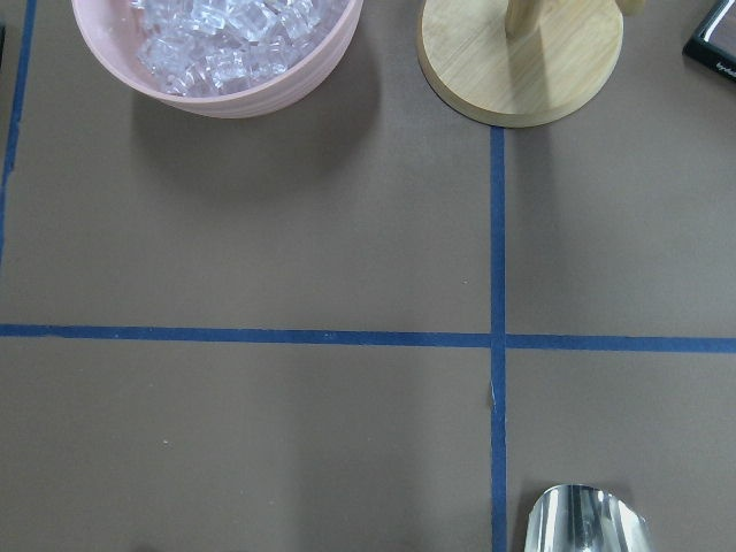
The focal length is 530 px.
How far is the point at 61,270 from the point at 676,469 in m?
0.474

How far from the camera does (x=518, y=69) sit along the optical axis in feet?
1.273

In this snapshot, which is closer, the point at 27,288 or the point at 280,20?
the point at 280,20

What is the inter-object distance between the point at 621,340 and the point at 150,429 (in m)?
0.346

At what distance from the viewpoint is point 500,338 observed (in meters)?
0.374

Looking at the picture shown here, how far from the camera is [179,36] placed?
1.246 feet

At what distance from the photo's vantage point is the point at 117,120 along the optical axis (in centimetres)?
43.8

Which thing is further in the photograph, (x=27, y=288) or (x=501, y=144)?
(x=27, y=288)

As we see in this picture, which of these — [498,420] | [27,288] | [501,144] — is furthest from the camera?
[27,288]

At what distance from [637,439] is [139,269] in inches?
15.03

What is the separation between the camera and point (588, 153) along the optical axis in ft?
1.263

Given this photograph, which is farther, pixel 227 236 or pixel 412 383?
pixel 227 236

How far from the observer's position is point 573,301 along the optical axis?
0.372 meters

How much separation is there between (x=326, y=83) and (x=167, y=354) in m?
0.243

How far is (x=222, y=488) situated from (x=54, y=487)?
133 millimetres

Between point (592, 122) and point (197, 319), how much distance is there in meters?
0.328

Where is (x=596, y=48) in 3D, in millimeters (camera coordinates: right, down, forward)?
(164, -163, 383)

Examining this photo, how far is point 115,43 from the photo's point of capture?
364 mm

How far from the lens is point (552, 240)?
0.379 m

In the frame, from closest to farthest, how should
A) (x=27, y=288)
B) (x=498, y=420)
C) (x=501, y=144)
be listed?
(x=498, y=420) → (x=501, y=144) → (x=27, y=288)

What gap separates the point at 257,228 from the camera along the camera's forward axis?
409mm

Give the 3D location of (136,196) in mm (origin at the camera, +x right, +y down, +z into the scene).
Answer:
(-187, -63, 426)

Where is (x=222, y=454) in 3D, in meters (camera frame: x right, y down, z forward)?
(-0.107, 0.132, 0.388)
